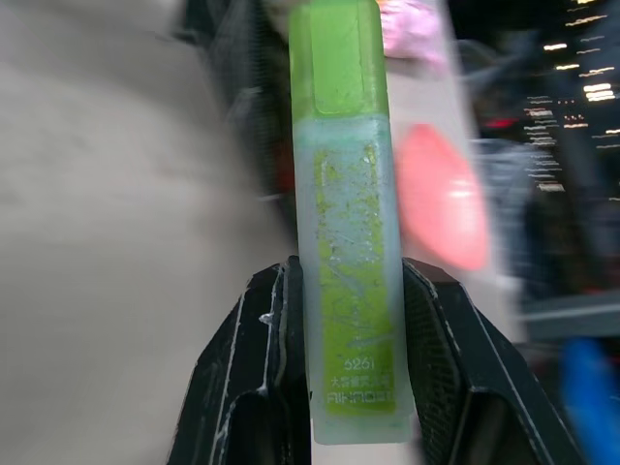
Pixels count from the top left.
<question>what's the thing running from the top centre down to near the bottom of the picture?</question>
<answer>It's a slim green and translucent white plastic item with worn printing on it.</answer>
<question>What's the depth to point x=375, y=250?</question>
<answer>I'd estimate 8.6 centimeters.</answer>
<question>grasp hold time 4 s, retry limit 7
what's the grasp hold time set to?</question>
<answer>4 s</answer>
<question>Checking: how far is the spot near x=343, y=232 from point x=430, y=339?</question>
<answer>About 3.0 centimeters, straight-line.</answer>
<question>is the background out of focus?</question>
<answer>yes, it's blurry</answer>
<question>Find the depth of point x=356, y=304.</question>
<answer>8.5 centimeters, roughly.</answer>
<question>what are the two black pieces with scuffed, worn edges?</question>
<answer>gripper fingers</answer>
